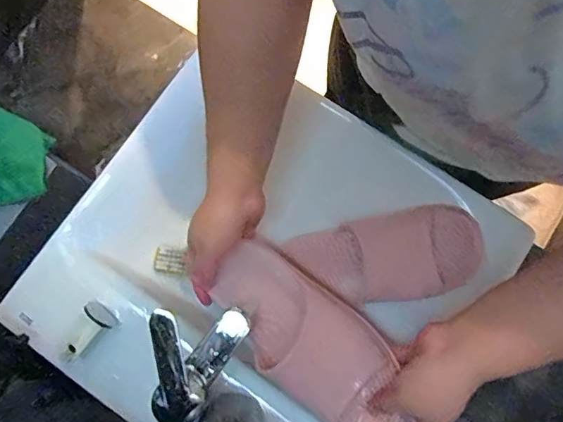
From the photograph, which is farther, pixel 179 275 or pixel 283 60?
pixel 179 275

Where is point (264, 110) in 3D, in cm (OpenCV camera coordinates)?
(-1.7, -9.6, 45.9)

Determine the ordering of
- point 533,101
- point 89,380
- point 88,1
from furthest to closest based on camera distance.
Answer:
point 88,1, point 89,380, point 533,101

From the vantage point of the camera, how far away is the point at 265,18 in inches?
16.04

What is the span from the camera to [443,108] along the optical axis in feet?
1.069

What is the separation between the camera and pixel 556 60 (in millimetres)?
232

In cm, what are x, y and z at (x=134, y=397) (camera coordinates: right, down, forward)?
(-16.6, 20.9, 55.8)

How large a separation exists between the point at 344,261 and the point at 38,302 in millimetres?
358

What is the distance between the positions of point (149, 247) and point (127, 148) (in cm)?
12.6

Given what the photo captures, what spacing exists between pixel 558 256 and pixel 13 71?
31.04 inches

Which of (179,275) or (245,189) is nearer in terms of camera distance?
(245,189)

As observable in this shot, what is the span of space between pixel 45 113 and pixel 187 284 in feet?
1.142

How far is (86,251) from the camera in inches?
22.90

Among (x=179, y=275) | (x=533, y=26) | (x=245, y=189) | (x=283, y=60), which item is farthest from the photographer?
(x=179, y=275)

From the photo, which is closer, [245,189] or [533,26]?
[533,26]

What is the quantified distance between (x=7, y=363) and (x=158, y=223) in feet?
0.756

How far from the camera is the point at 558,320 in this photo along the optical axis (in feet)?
1.276

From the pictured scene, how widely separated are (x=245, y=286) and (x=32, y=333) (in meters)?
0.245

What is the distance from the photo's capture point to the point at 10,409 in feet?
1.738

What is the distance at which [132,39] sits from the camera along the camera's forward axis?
0.756m

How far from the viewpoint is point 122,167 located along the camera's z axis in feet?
1.940

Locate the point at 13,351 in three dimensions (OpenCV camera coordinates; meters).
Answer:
(-0.312, 0.162, 0.568)

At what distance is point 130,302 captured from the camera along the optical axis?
594 millimetres
